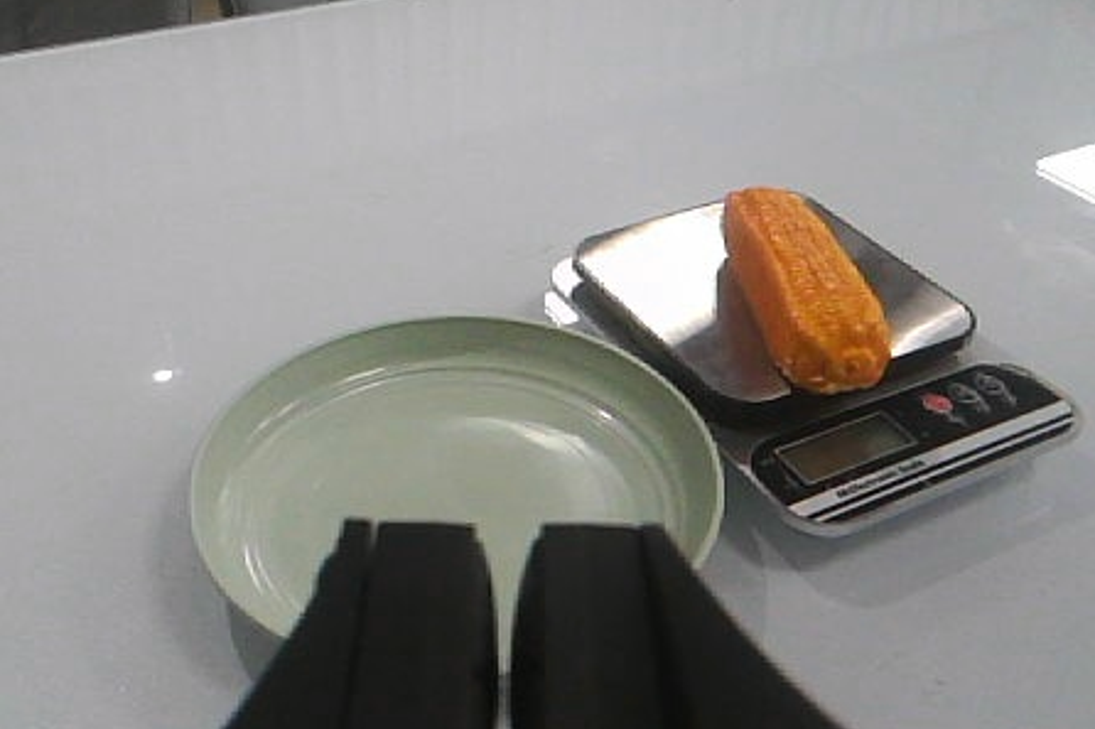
Could you tell me the width of the corn? I need it in cm. Write numbers in words. Five centimetres
